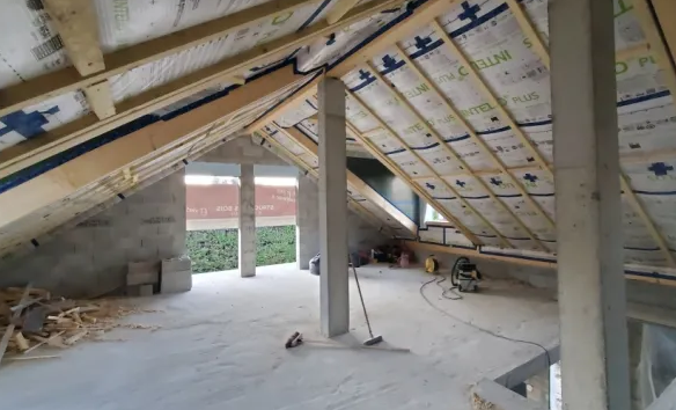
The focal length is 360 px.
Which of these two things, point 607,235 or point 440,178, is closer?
point 607,235

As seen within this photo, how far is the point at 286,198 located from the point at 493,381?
7417 mm

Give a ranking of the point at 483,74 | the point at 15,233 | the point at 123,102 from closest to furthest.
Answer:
the point at 123,102
the point at 483,74
the point at 15,233

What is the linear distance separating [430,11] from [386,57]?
2.64 feet

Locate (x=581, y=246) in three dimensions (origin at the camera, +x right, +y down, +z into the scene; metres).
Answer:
(1.12, 0.19, 1.65)

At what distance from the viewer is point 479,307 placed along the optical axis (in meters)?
4.85

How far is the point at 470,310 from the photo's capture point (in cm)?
471

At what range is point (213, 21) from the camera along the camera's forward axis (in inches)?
44.1

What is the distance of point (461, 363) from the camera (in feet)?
10.6

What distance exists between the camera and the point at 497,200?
4.55 metres

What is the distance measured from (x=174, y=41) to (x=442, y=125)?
3077 mm

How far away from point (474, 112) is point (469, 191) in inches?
65.1

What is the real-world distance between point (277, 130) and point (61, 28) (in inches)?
205

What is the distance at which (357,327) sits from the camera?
405 cm

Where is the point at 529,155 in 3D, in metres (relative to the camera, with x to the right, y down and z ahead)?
(1.85, -0.48, 3.45)

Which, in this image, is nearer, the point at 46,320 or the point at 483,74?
the point at 483,74

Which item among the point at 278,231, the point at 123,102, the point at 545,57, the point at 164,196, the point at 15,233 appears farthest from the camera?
the point at 278,231

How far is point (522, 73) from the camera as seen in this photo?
105 inches

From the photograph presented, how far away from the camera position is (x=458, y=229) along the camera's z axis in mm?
6108

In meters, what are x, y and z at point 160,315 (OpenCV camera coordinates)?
(-2.27, 1.41, 4.62)

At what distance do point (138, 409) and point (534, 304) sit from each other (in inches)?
185

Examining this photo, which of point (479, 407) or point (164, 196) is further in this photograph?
point (164, 196)

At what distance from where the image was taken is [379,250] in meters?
8.21
